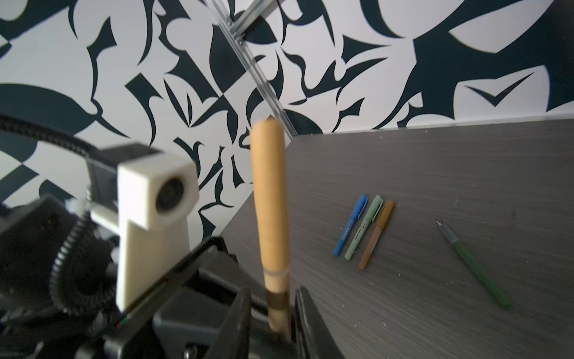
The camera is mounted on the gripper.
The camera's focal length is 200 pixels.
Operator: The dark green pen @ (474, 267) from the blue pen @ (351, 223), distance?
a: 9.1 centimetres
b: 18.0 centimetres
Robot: b: 18.0 centimetres
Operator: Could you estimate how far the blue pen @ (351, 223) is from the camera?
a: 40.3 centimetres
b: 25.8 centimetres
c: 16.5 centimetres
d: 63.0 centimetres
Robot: a: 40.3 centimetres
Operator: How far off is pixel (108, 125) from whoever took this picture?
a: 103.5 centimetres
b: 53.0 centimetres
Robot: b: 53.0 centimetres
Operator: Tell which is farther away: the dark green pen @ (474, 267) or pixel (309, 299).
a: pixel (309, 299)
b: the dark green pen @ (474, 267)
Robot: b: the dark green pen @ (474, 267)
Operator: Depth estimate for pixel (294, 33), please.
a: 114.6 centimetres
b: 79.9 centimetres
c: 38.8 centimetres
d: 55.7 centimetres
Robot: d: 55.7 centimetres
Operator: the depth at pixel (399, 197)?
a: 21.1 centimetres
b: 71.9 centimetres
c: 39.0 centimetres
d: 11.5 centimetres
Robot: c: 39.0 centimetres
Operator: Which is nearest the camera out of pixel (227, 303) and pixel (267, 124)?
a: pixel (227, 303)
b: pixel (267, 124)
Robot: b: pixel (267, 124)
